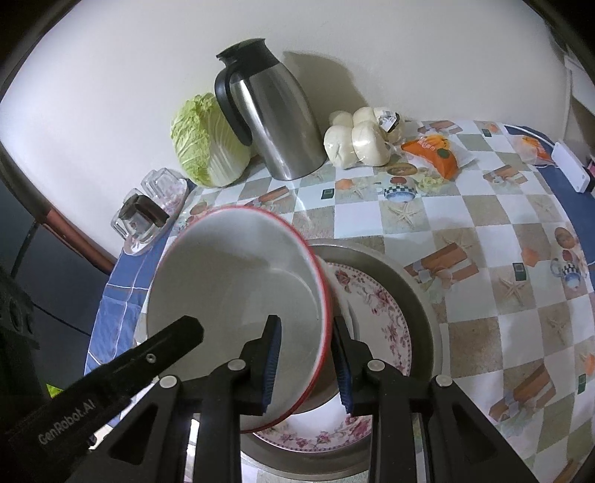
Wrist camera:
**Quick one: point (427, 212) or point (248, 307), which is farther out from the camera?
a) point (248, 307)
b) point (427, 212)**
b) point (427, 212)

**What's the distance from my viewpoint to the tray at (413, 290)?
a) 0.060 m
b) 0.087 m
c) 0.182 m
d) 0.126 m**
c) 0.182 m

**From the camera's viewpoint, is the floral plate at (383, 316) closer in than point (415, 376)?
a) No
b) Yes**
a) No

